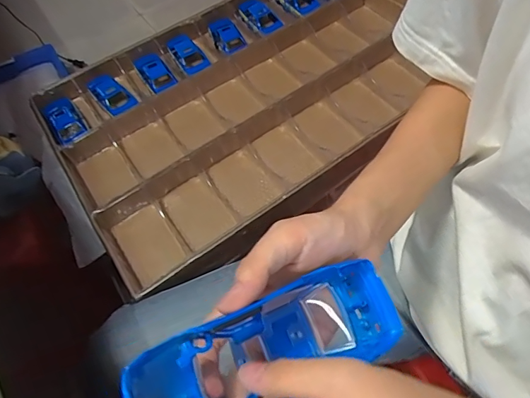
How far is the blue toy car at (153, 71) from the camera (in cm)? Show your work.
Endpoints: (142, 56), (167, 89)
Physical size ≈ 7.4 cm
Apparent size = √((167 - 142)² + (89 - 56)²) = 41 px
Focal length ≈ 430 px
Distance = focal length · physical size / apparent size = 430 · 7.4 / 41 = 77.6 cm
